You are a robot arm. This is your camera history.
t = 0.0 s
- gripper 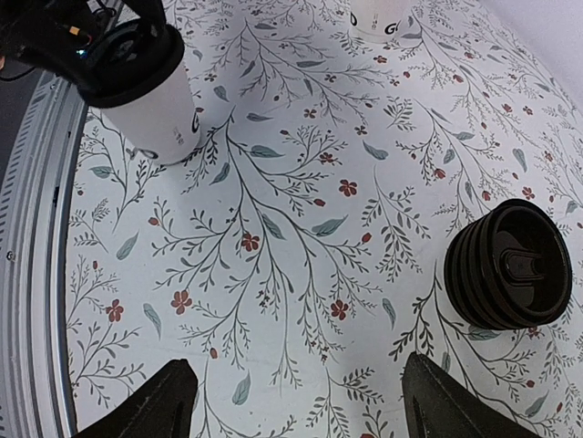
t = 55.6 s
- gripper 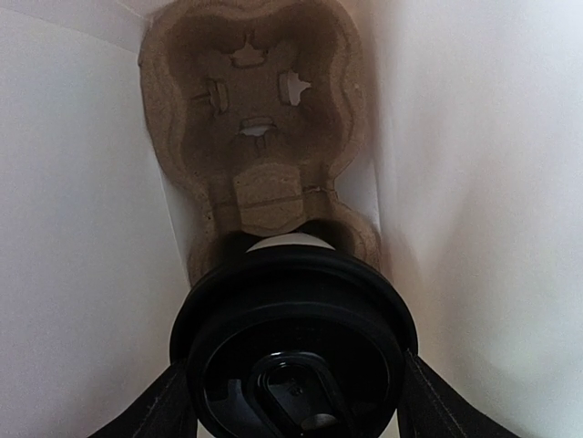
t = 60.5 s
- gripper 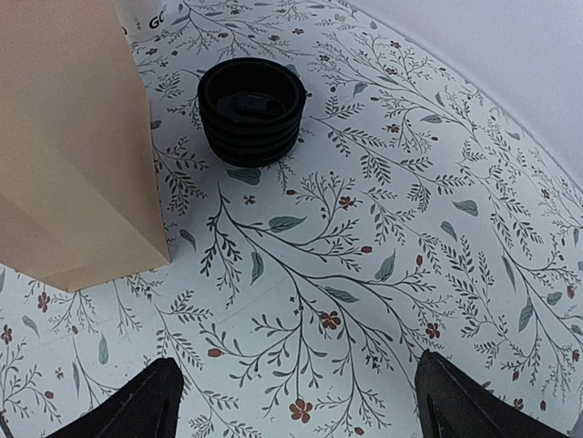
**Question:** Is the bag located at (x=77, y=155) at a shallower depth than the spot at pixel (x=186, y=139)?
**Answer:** Yes

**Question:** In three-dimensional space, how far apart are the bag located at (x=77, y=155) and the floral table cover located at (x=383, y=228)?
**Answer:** About 24.0cm

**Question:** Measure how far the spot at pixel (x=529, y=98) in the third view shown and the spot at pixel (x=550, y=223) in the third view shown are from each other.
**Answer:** About 18.9cm

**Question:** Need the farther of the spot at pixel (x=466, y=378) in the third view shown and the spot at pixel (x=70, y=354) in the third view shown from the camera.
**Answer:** The spot at pixel (x=70, y=354) in the third view shown

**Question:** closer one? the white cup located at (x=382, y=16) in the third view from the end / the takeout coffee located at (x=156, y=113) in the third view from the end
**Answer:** The takeout coffee

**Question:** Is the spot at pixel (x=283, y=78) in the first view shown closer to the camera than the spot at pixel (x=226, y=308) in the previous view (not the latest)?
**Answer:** No

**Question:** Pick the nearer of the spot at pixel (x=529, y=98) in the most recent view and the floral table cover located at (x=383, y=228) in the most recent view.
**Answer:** The floral table cover located at (x=383, y=228) in the most recent view

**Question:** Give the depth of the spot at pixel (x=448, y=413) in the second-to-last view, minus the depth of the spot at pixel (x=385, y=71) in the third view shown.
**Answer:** -31.0cm

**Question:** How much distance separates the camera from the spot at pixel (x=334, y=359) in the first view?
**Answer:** About 20.9cm

